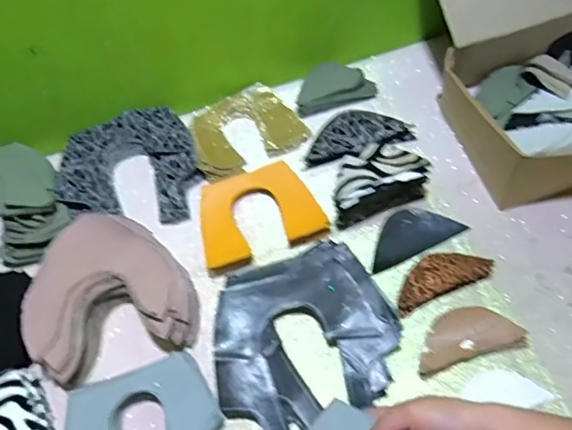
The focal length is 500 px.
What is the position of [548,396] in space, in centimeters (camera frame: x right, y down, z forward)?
(27.2, 18.7, 50.2)

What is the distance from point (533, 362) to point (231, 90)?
563 mm

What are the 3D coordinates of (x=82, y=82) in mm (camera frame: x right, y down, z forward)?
(-273, -177, 679)

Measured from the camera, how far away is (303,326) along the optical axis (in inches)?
22.61

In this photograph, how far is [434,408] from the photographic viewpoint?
0.415 m

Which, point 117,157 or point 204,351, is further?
point 117,157

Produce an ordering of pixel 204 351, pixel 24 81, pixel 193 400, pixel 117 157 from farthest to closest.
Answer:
pixel 117 157 > pixel 24 81 > pixel 204 351 > pixel 193 400

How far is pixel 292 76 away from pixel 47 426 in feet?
1.908

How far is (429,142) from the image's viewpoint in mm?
684

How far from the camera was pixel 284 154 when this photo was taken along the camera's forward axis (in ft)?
2.317

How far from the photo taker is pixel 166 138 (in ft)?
2.299

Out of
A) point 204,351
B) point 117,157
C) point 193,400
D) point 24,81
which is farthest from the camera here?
point 117,157

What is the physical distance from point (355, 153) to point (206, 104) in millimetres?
291

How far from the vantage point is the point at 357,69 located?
0.730 metres

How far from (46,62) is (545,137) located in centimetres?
63.3

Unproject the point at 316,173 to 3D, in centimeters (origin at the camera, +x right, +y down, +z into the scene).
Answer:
(4.1, -5.6, 67.5)

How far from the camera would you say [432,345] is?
53.3 centimetres

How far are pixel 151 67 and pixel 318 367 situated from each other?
18.19 inches

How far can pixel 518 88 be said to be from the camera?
67.5cm

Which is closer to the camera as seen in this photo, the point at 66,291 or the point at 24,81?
the point at 66,291

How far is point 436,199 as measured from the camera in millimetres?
627

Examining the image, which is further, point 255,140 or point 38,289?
point 255,140

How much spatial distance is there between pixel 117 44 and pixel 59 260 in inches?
11.13
